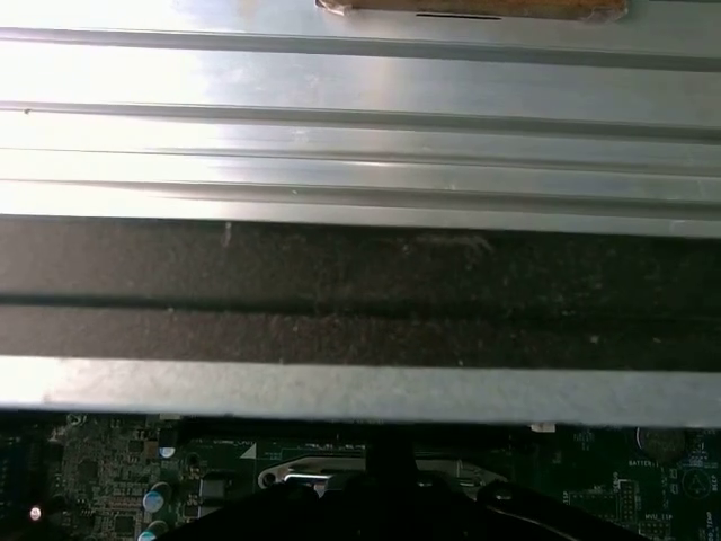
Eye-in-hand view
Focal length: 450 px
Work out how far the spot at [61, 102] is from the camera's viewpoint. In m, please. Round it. 0.22
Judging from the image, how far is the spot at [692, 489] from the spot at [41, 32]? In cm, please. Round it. 37
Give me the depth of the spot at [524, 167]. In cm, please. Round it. 23
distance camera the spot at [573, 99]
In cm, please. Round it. 23
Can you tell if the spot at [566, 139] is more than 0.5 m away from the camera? no
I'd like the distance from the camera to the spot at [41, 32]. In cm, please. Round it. 23
